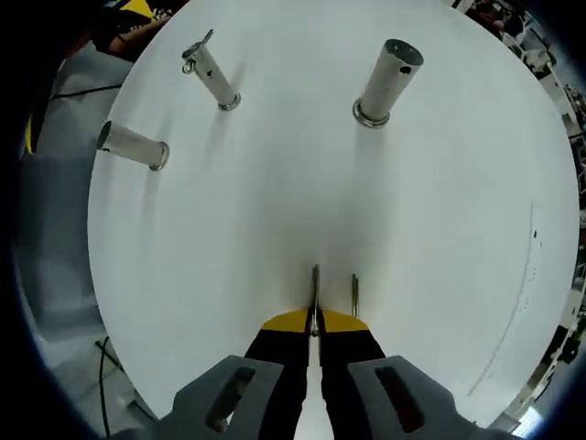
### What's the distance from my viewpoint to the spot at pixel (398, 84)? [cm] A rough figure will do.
7

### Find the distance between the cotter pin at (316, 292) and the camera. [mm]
119

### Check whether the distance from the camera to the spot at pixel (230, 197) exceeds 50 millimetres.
yes

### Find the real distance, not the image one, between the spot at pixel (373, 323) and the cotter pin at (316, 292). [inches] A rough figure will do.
2

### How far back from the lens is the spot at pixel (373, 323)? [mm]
119

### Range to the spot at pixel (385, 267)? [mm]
118

